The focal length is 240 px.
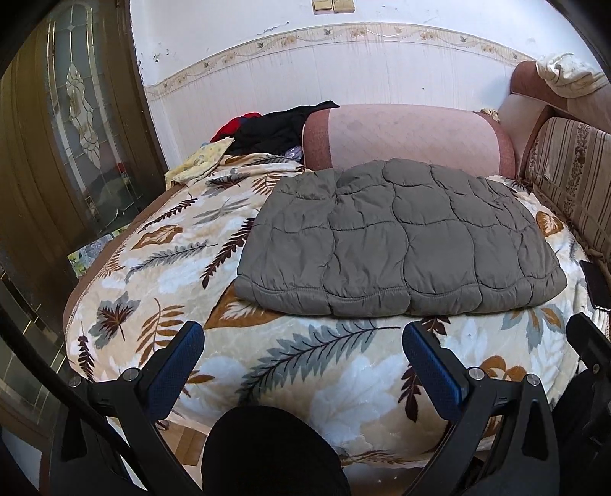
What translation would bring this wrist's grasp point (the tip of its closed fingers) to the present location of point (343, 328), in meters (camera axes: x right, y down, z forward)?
(0.052, 0.062, 0.165)

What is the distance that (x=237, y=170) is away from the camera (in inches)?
30.47

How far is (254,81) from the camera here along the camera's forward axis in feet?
2.770

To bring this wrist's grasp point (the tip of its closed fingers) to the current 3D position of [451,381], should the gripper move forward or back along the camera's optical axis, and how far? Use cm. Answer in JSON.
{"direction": "back", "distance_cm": 6.8}

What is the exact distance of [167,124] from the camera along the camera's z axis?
102.8 centimetres

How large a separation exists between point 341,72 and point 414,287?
0.952 metres

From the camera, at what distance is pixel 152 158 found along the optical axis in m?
1.036

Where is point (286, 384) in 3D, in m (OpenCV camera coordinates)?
(-0.021, 0.156, 0.253)

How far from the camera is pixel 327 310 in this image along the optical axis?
284mm

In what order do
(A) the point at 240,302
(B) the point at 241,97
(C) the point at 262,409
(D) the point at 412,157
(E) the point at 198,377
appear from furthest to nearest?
(B) the point at 241,97, (D) the point at 412,157, (A) the point at 240,302, (E) the point at 198,377, (C) the point at 262,409

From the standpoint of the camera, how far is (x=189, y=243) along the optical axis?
50.7 centimetres

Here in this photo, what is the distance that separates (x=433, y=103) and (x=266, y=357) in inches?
43.12

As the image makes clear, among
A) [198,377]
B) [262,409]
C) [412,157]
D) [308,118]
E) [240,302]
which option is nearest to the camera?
[262,409]

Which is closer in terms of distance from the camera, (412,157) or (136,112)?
(412,157)

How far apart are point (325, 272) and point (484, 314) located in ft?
0.810

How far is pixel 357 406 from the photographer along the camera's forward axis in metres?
0.220

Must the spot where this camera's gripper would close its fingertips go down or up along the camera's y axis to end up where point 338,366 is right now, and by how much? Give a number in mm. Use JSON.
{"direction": "down", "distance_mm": 98}

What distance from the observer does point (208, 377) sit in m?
0.262

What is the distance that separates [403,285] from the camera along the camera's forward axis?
0.829 ft

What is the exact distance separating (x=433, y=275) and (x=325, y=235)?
0.504 feet

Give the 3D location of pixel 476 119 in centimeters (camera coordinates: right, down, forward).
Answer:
(64.6, -50.8, 59.1)

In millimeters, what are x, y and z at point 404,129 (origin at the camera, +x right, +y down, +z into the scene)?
(326, -410, 638)

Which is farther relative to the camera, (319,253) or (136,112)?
(136,112)

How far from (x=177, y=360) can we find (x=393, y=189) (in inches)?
14.30

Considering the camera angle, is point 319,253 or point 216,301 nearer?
point 319,253

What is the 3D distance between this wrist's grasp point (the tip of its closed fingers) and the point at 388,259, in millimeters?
173

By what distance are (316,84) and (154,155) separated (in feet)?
3.074
